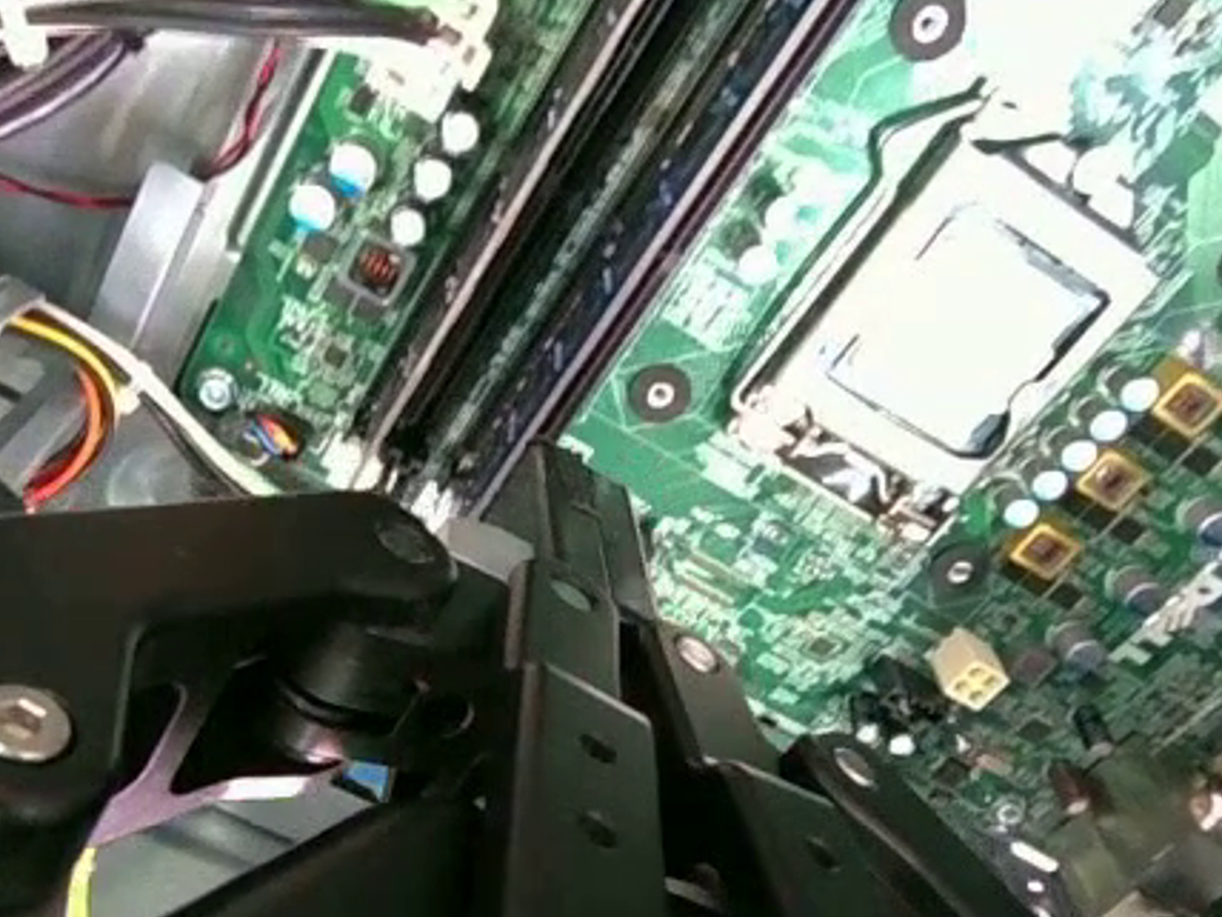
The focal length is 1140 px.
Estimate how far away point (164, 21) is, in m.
0.137
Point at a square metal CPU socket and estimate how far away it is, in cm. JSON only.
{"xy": [972, 284], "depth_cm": 19.7}
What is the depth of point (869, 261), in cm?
19.7
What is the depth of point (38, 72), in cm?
14.4
